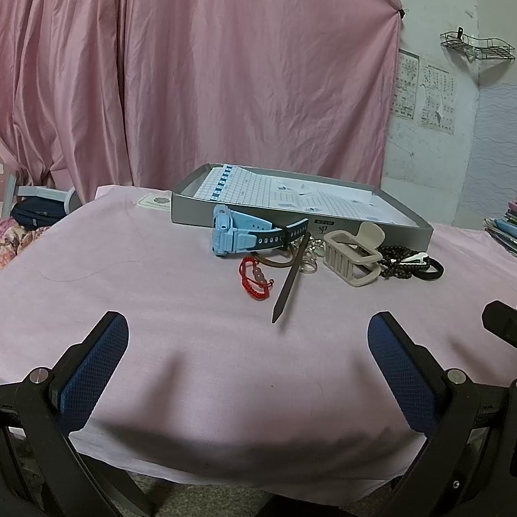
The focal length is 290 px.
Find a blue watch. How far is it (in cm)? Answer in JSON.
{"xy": [237, 233], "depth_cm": 25.5}
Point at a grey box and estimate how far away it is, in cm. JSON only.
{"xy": [188, 210], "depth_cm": 32.6}
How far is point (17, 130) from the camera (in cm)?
81.2
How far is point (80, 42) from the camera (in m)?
0.628
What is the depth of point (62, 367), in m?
0.067
